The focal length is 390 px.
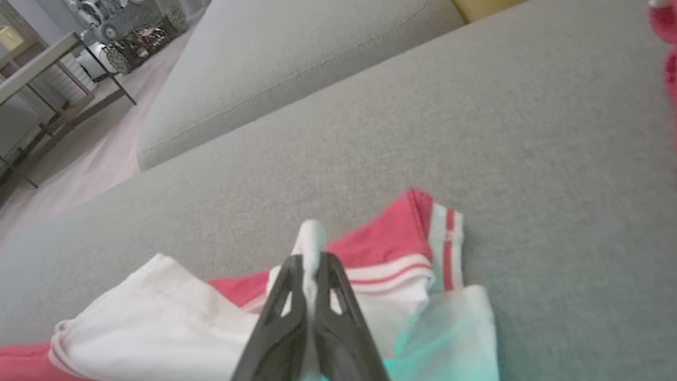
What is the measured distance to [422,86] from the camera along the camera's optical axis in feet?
0.983

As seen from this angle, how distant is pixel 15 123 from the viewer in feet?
7.489

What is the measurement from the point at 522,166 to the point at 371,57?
380 mm

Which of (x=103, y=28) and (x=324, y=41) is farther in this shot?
(x=103, y=28)

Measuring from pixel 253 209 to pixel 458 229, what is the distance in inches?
5.81

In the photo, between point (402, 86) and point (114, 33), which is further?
point (114, 33)

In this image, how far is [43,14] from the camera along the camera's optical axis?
330.4 centimetres

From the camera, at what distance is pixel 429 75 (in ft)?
1.015

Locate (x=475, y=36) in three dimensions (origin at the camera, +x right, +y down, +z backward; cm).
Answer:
(10.8, -12.1, -33.0)

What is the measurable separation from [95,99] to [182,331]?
3.342m

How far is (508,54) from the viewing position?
0.939 feet

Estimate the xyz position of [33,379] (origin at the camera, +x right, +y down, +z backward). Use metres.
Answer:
(-0.167, 0.102, -0.185)

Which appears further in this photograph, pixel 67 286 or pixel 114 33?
pixel 114 33

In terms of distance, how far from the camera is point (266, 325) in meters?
0.078

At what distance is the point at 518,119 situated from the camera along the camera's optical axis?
22.9 centimetres

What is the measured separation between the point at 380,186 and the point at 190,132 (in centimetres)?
45.6

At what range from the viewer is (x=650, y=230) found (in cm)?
15.7
